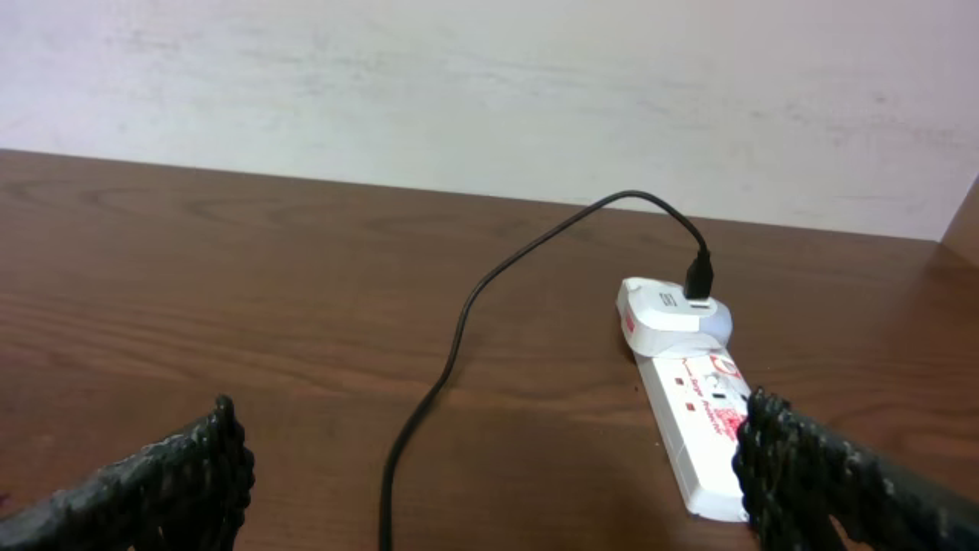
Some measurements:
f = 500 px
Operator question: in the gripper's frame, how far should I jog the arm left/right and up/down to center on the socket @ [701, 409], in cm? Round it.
right by 13 and down by 13

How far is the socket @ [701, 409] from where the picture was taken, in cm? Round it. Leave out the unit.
30

